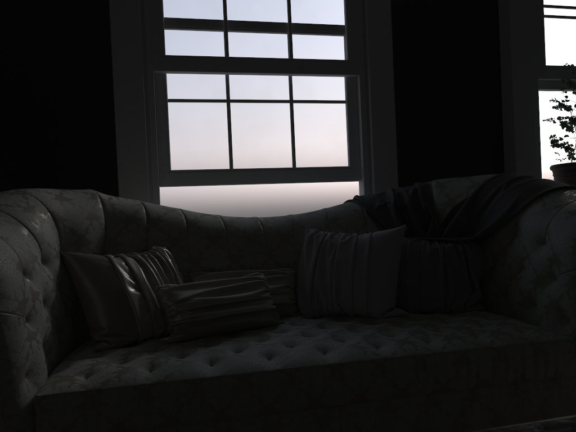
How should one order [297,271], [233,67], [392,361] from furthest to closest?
1. [233,67]
2. [297,271]
3. [392,361]

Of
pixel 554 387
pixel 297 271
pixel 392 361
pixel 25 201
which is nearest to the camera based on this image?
pixel 392 361

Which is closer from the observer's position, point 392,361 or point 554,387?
point 392,361

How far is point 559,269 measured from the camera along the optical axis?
6.84 ft

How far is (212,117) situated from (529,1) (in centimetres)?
248

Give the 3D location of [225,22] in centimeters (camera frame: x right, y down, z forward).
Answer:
(-41, -132, 323)

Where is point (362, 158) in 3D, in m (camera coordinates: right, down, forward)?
(0.51, -0.46, 3.42)

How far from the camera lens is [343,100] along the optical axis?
11.4 feet

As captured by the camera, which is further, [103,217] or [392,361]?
[103,217]

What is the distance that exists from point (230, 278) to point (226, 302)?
37cm

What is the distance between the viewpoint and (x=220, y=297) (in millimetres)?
2135

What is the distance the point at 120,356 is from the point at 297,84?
221cm

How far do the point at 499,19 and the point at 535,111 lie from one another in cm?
74

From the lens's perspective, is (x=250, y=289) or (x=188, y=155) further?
(x=188, y=155)

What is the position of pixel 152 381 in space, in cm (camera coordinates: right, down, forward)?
(-45, 52, 166)

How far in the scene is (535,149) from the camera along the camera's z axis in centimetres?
368

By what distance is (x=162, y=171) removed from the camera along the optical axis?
318 centimetres

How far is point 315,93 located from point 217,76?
67 cm

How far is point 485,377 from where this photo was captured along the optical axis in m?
1.88

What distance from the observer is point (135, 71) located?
3062 mm

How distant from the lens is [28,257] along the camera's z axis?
184cm

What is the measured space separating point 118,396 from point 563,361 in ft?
5.44

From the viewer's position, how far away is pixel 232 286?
223cm
